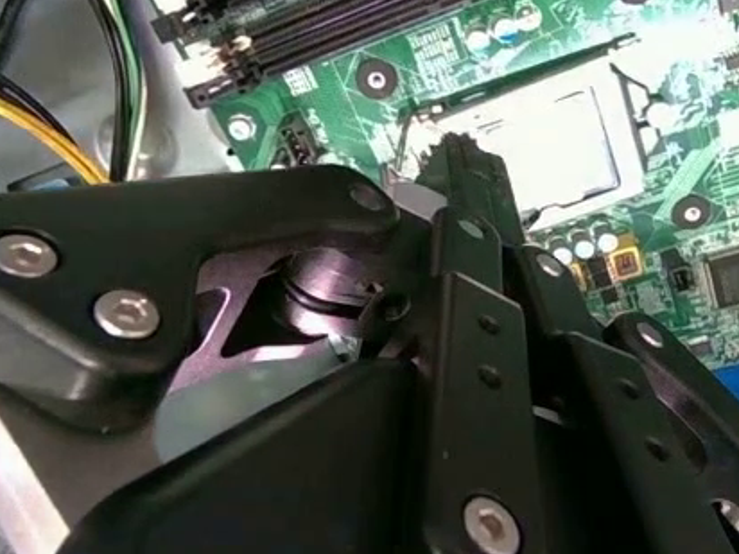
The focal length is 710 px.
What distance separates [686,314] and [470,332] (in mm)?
178

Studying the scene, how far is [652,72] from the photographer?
194 millimetres

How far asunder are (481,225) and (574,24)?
0.095 metres

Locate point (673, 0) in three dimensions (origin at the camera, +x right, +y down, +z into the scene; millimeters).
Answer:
(82, -75, 182)

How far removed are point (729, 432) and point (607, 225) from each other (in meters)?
0.128

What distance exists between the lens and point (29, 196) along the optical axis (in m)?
0.082

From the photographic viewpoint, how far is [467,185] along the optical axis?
14.1cm

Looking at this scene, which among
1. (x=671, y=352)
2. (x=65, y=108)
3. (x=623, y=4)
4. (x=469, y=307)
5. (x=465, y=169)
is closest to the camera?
(x=469, y=307)

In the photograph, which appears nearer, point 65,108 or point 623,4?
point 623,4

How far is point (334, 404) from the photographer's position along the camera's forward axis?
3.15 inches

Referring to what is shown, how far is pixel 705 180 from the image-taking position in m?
0.211

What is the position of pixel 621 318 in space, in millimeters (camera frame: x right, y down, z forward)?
(44, 7, 122)

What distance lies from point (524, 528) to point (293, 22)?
15.9 centimetres

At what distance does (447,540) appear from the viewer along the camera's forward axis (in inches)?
2.43

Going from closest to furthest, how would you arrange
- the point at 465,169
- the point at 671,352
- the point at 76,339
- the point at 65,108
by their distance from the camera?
1. the point at 76,339
2. the point at 671,352
3. the point at 465,169
4. the point at 65,108

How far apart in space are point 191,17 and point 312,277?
105 mm

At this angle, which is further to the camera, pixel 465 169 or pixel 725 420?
pixel 465 169

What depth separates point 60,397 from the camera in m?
0.072

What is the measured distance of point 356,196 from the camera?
0.369 ft

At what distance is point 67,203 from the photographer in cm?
8.4

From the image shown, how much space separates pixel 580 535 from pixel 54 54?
20.8 cm

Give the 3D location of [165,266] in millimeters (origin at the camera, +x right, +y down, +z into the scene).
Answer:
(-23, -1, 83)

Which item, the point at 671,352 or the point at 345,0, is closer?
the point at 671,352
